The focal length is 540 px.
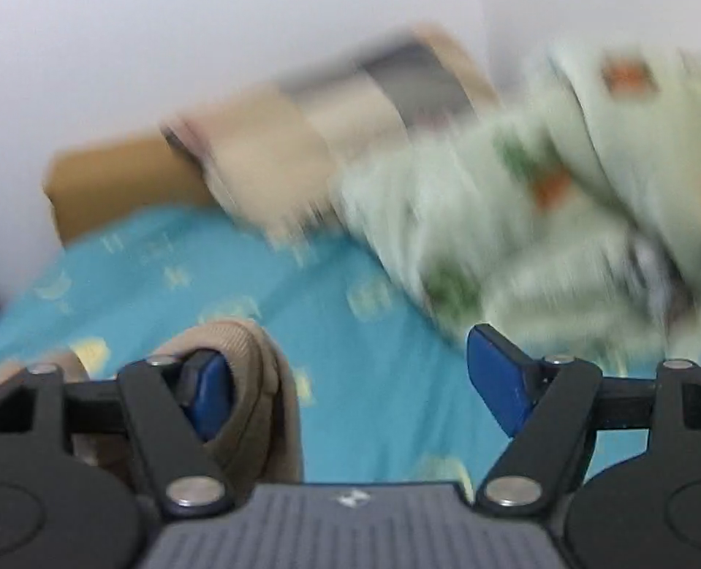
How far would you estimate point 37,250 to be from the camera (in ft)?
4.227

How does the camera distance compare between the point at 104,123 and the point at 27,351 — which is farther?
the point at 104,123

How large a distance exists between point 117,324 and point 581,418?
0.525 metres

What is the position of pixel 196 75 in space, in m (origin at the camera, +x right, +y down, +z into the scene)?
(-0.361, -0.475, 1.157)

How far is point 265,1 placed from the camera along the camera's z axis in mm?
1107

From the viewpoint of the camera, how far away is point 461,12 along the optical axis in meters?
1.204

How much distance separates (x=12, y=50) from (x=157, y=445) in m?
1.371

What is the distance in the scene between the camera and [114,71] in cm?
111.4

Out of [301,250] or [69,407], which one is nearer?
[69,407]

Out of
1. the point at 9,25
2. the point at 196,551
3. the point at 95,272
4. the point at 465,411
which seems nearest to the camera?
the point at 196,551

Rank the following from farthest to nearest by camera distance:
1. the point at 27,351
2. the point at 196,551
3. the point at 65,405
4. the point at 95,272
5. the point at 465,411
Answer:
the point at 95,272, the point at 27,351, the point at 465,411, the point at 65,405, the point at 196,551

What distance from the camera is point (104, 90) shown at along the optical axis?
1129 mm

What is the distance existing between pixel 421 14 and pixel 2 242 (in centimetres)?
125.9

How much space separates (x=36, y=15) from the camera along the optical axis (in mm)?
1011

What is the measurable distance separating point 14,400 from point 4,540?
0.132ft

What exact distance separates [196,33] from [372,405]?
1046 millimetres

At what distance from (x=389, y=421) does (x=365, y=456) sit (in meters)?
0.035

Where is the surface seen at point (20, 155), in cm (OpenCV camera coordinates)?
(-83.8, -29.4, 116.3)

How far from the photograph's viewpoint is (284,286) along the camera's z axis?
532mm

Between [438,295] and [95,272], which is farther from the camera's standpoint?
[95,272]

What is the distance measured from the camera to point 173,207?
0.777m

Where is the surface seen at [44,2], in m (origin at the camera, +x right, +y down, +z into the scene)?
(-0.730, -0.630, 1.000)

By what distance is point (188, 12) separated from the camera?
1085 millimetres
